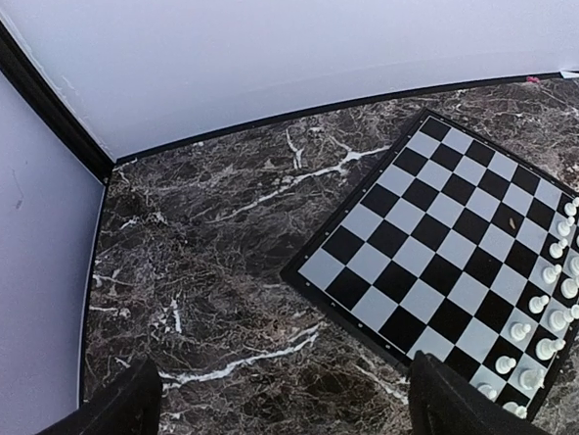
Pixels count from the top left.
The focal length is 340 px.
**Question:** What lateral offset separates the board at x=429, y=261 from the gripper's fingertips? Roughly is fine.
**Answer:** 141mm to the right.

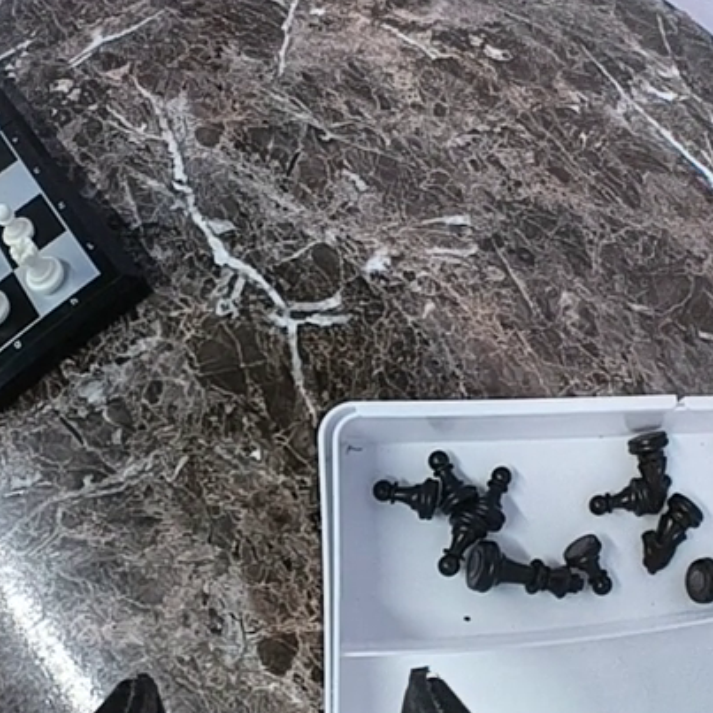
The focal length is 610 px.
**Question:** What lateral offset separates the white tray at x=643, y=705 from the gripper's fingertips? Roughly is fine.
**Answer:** 145mm to the right.

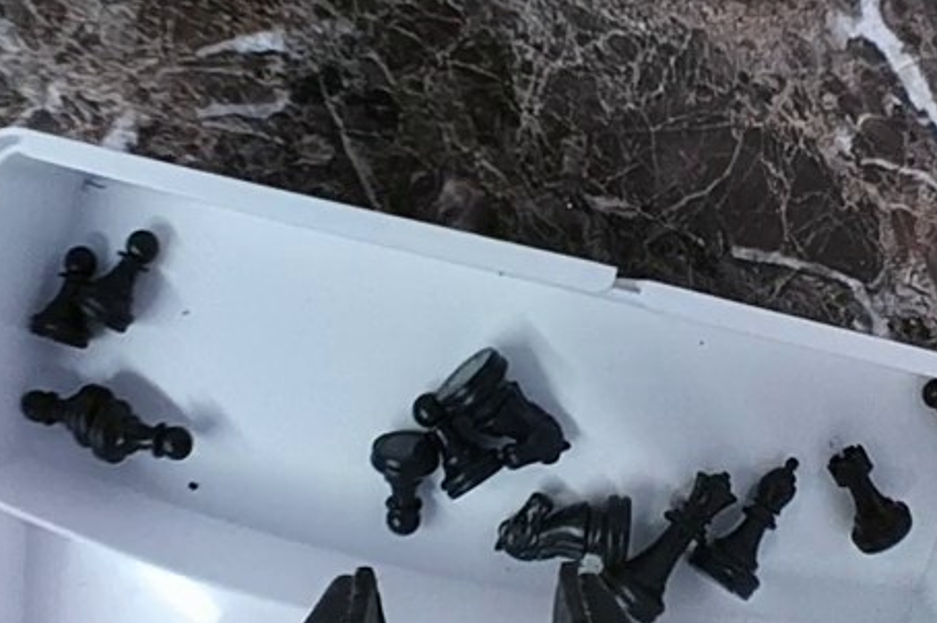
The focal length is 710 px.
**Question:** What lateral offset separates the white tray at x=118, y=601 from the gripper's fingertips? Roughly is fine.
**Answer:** 94mm to the left.

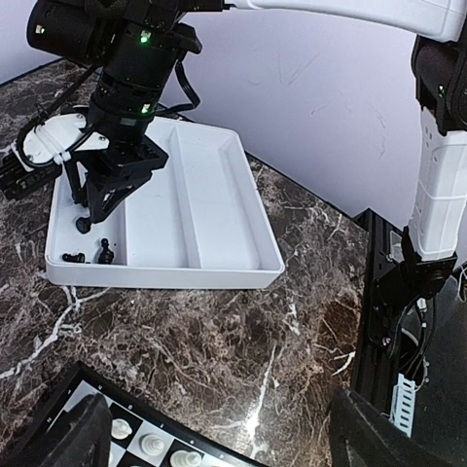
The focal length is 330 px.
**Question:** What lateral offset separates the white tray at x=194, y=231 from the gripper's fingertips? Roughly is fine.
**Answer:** 27mm to the left.

